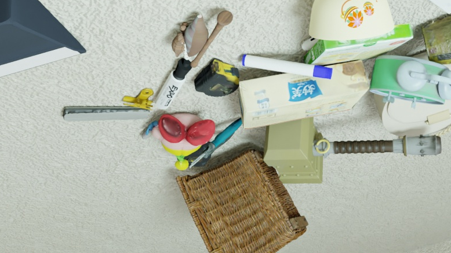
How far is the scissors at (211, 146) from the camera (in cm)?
100.0
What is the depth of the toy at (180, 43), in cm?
74.1
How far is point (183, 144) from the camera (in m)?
0.915
